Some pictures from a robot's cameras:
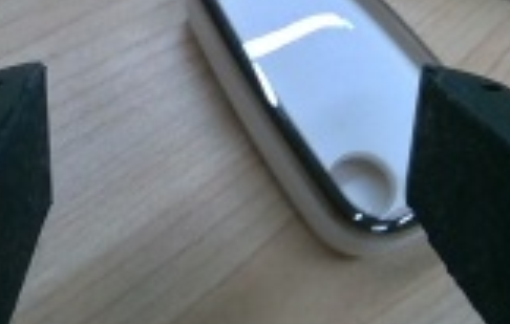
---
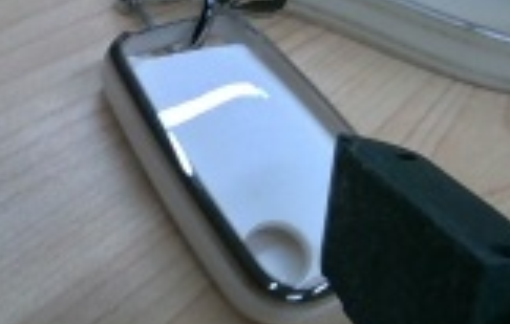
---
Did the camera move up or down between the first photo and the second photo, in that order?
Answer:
up
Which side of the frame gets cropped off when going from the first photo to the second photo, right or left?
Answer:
left
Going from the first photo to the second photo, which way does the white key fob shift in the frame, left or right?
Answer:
left
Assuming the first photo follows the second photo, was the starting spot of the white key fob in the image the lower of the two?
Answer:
yes
